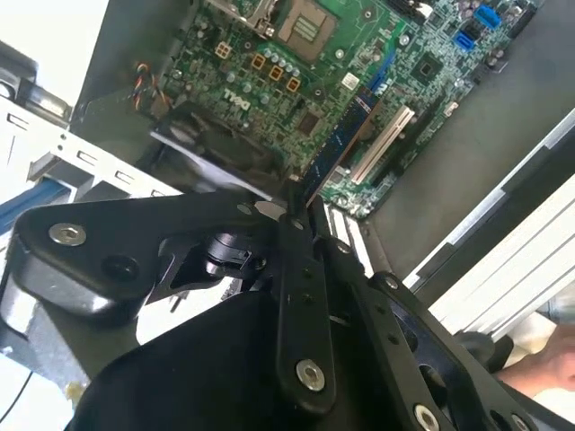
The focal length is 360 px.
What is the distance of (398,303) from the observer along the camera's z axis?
10.6 cm

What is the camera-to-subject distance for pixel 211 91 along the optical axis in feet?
1.087

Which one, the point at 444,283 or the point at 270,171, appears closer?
the point at 444,283

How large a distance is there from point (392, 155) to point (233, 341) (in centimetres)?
32.0

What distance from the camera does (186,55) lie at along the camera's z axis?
12.47 inches

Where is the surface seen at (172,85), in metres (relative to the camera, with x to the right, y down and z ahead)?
(-0.107, -0.121, 0.330)

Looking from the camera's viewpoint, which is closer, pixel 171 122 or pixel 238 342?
pixel 238 342

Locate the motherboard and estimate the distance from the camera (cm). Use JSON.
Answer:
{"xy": [270, 54], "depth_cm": 31.0}

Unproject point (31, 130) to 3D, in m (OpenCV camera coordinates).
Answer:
(-0.138, -0.046, 0.191)

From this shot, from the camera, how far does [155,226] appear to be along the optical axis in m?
0.086

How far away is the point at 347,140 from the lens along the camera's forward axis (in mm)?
143

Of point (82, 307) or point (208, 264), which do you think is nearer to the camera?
point (82, 307)

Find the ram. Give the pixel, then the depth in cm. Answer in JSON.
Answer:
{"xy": [346, 135], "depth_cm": 14.4}

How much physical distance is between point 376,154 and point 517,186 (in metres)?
0.152

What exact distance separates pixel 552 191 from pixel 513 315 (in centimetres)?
35.0

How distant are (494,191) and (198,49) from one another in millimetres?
265

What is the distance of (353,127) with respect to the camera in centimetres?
14.2

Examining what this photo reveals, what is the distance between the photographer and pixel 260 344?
7.5cm

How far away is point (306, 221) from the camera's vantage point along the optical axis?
131mm
